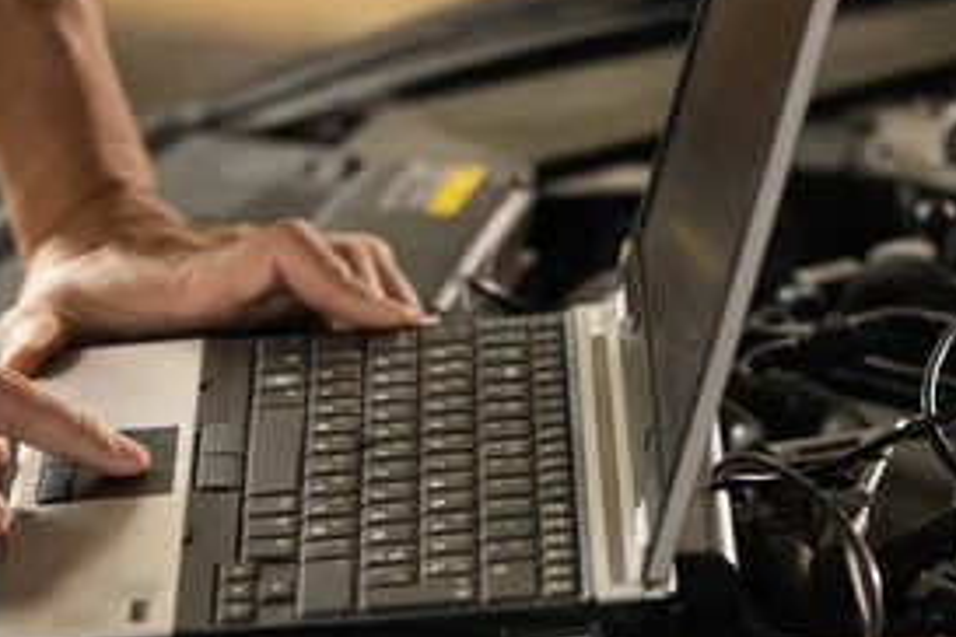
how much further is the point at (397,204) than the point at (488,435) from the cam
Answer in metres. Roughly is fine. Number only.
0.3
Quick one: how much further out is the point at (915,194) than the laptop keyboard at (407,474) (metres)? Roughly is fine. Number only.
0.3
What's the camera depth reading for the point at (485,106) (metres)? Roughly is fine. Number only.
1.9
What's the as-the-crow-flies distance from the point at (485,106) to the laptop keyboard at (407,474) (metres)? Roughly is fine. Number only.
0.5
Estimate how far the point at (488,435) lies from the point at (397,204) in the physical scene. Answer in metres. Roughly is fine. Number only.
0.3
